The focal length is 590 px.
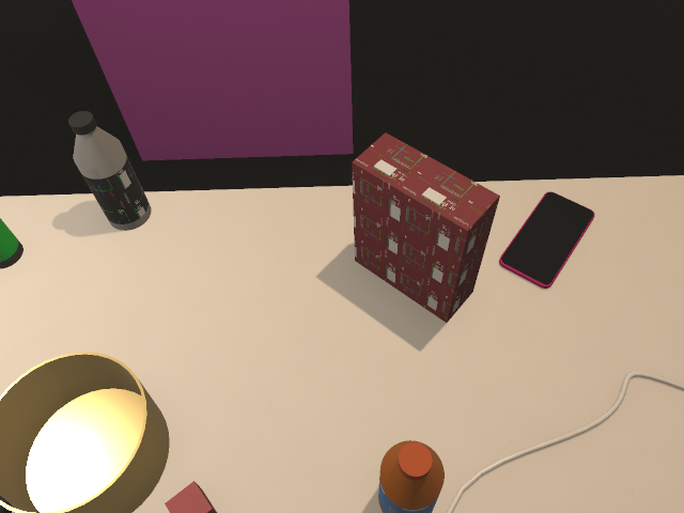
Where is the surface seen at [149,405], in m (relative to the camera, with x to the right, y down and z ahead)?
(-0.205, 0.158, 0.627)

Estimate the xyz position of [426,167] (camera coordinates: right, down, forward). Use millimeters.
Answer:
(94, -99, 655)

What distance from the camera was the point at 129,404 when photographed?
71.2cm

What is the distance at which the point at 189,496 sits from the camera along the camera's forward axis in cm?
61.8

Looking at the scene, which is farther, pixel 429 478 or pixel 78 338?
pixel 78 338

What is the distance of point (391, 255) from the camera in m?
0.74

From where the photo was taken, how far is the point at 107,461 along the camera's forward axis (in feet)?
2.21

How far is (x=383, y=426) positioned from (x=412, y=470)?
0.17 meters

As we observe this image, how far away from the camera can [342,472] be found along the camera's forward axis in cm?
66.2

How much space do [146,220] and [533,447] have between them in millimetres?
613

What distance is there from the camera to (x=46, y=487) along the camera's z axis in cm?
66.0

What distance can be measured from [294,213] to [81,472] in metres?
0.44

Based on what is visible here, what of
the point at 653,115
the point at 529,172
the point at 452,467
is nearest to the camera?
the point at 452,467

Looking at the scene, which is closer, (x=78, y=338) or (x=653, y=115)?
(x=78, y=338)

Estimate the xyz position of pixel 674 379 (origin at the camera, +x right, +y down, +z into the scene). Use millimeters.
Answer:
(401, 149, 711)

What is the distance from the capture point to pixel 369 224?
2.400ft

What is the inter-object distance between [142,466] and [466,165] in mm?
1768

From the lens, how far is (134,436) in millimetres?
690

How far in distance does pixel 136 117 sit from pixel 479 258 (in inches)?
65.72

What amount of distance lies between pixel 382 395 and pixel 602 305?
0.32m

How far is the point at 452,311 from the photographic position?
75.4 centimetres

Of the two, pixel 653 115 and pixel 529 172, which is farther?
pixel 653 115

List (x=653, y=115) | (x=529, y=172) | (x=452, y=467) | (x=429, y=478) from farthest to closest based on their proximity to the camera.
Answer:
(x=653, y=115), (x=529, y=172), (x=452, y=467), (x=429, y=478)
